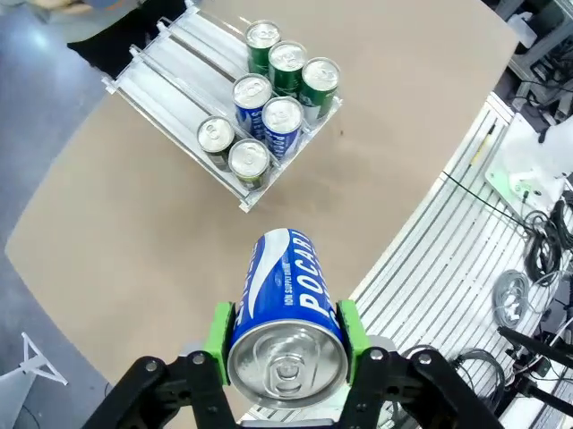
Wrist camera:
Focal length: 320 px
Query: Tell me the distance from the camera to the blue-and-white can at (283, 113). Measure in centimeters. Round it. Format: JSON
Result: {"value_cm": 39}
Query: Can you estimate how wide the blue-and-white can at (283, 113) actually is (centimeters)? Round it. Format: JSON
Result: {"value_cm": 4}
